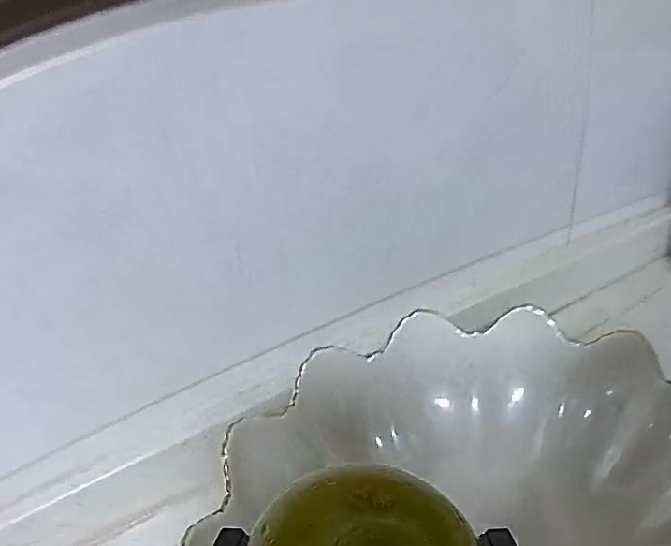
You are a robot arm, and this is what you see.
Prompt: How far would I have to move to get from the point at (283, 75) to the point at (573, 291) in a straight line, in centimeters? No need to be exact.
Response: about 29 cm

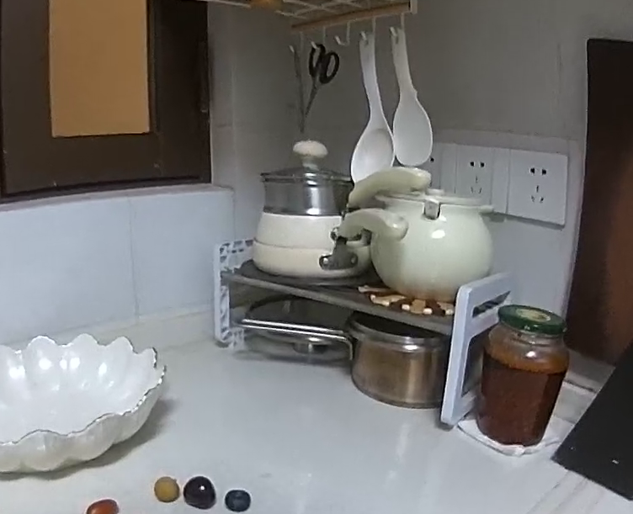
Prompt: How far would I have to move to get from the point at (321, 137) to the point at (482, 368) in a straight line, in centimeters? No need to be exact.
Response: about 42 cm

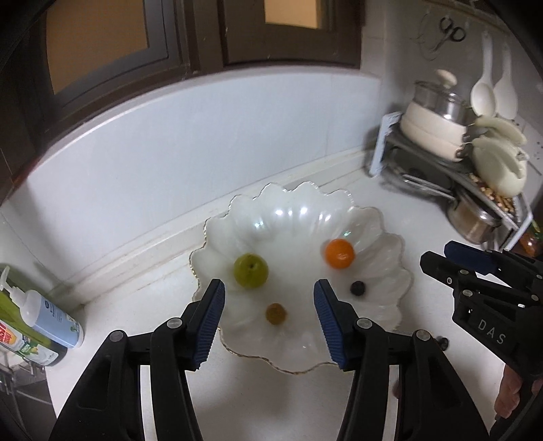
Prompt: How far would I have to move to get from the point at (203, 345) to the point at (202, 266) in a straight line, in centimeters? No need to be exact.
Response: about 19 cm

